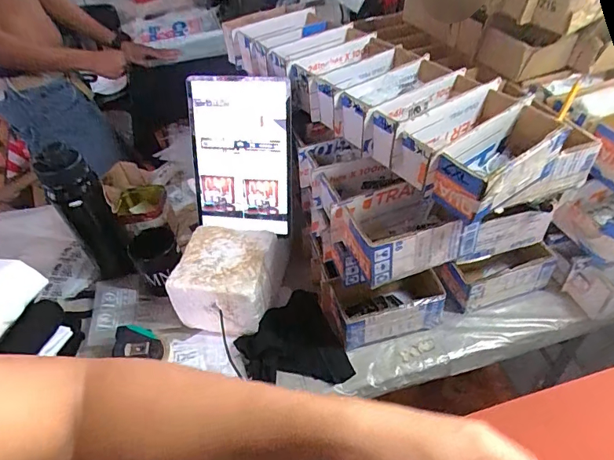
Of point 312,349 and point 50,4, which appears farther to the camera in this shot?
point 50,4

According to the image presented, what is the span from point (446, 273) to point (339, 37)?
46.0 centimetres

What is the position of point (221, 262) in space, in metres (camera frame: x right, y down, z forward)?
(-0.133, 0.050, 0.677)

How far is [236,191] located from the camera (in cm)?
71.8

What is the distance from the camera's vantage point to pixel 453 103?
1.827 ft

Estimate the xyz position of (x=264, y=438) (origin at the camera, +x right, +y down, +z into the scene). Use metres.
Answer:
(-0.029, 0.145, 0.304)

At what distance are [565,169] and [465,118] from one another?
163 mm

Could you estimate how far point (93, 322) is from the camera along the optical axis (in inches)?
28.79

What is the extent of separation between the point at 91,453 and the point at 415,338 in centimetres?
49.3

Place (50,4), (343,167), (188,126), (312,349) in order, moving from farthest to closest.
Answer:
(50,4)
(188,126)
(312,349)
(343,167)

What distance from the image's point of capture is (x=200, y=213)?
0.76 metres

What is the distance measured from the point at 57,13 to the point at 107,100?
37.56 inches

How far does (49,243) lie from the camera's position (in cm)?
91.5

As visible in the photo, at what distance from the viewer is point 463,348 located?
656 millimetres

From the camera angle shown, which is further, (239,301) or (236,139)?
(236,139)

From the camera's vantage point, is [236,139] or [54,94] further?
[54,94]

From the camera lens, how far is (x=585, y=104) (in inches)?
27.17

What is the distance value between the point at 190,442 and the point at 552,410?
35.4 centimetres

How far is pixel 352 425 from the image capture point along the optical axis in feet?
0.95

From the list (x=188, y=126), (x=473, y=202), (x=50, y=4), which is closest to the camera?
(x=473, y=202)

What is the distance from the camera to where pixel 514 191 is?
527 mm

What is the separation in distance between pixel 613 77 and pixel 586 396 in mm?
595

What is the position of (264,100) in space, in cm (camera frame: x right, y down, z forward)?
(-6.6, -20.0, 67.2)
